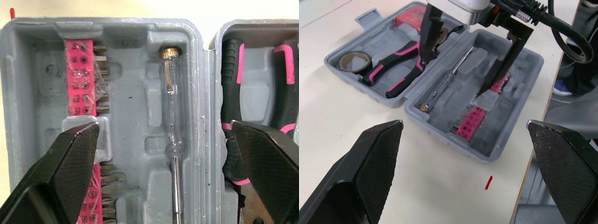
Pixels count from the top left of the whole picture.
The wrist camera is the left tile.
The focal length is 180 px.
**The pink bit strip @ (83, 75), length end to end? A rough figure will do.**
It's 5 centimeters long.

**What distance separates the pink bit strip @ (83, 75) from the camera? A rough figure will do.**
Roughly 11 centimeters from the viewpoint.

